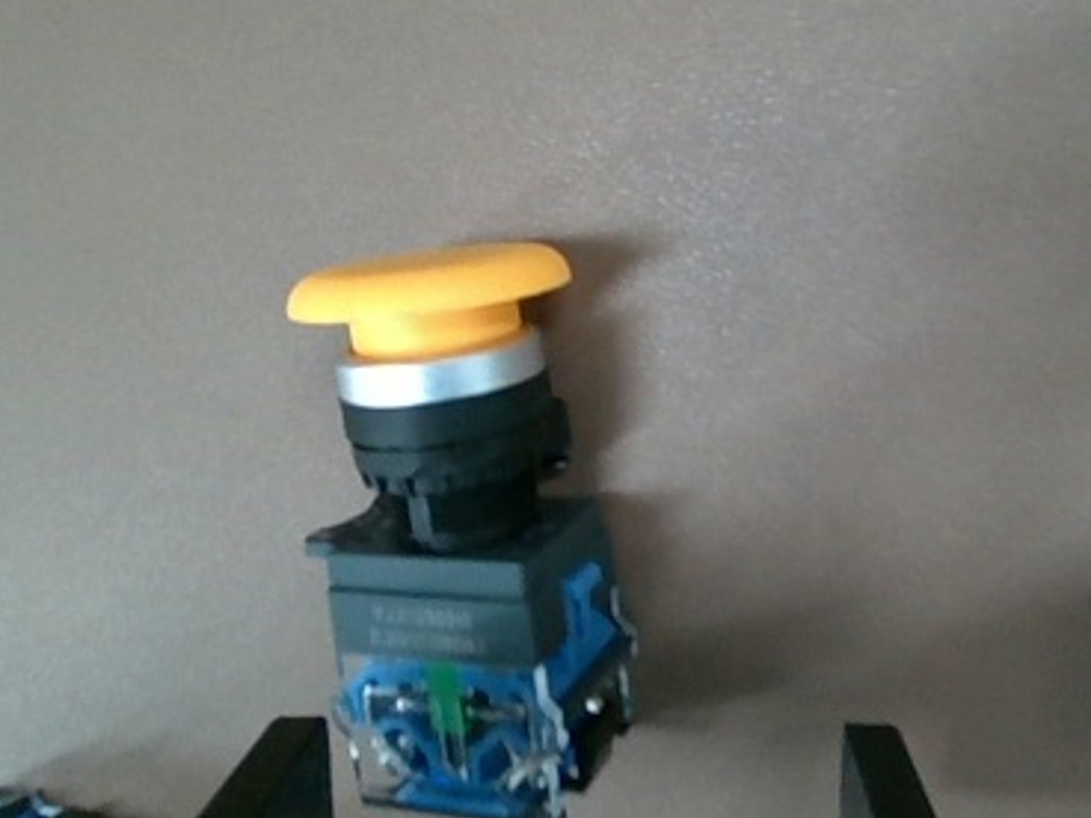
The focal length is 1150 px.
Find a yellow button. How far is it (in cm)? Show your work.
Pixel: (428, 303)
Endpoints: (308, 322), (560, 286)
Span in pixels = √((560 - 308)² + (322 - 286)²) = 255 px
True span ≈ 3.5 cm
Distance from the camera = focal length × true span / span in pixels = 1150 × 3.5 / 255 = 15.8 cm
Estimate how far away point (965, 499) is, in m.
0.16
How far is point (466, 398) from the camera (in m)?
0.15
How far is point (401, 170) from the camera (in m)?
0.18
